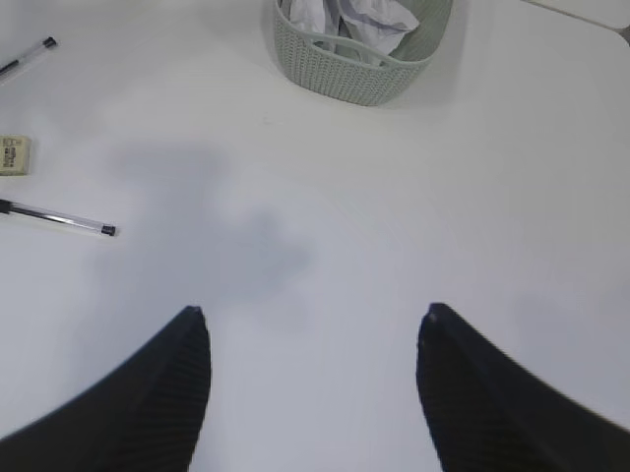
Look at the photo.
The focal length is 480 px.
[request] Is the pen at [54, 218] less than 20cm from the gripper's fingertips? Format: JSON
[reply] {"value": false}
